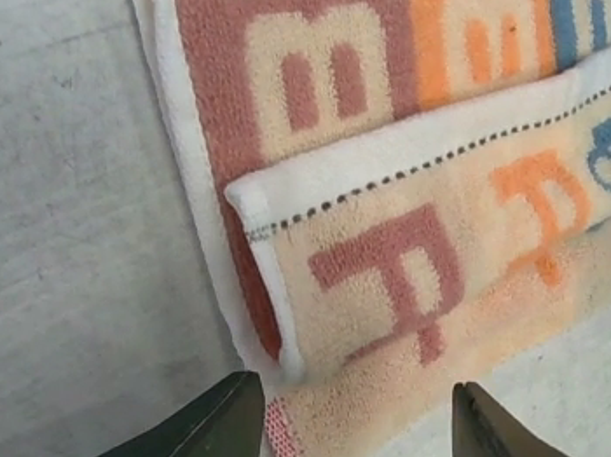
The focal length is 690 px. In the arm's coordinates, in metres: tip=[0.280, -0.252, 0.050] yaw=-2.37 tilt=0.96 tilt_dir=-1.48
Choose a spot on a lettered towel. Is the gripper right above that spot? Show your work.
Lettered towel: at (313, 18)
Going straight down, the gripper lands at: (301, 374)
Error right in the image ≈ 0.010 m
Error up in the image ≈ 0.084 m
Image right, in the arm's axes = (cos(yaw), sin(yaw)) = (cos(-2.37), sin(-2.37)) = (-0.717, -0.697)
Image up, in the arm's axes = (-sin(yaw), cos(yaw)) = (0.697, -0.717)
Move = error right · image right + error up · image up = 0.010 · (-0.717, -0.697) + 0.084 · (0.697, -0.717) = (0.051, -0.067) m
Target = tip + move = (0.280, -0.252) + (0.051, -0.067) = (0.331, -0.319) m
Distance to move = √(0.051² + (-0.067)²) = 0.084 m
Lined up (within 0.02 m)? 0.084 ≥ 0.02, so no
